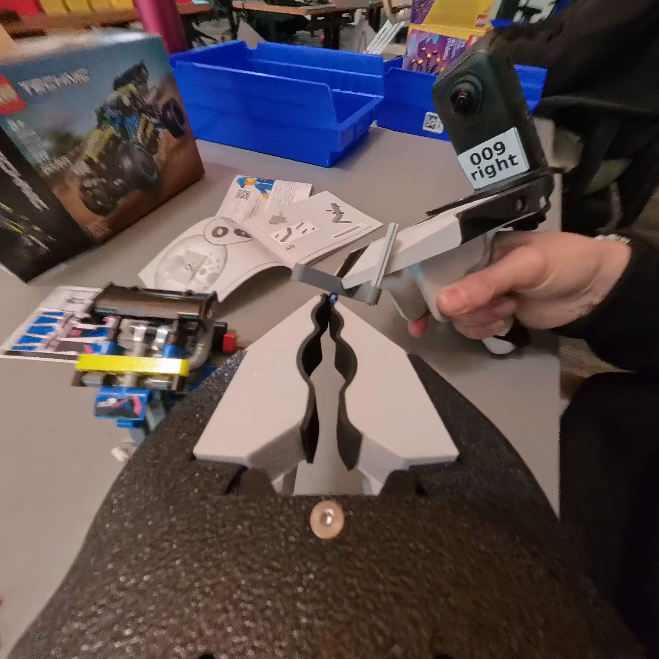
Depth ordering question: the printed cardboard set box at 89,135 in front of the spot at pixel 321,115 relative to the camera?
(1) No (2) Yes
2
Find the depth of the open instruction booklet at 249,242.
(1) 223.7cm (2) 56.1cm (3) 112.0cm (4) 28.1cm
4
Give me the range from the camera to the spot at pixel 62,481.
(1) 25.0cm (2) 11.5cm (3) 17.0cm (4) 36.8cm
3
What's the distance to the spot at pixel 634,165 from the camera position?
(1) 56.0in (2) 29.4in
2
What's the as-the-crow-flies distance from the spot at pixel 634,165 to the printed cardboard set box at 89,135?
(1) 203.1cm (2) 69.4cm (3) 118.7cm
3
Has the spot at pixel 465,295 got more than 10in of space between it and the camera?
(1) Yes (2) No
2
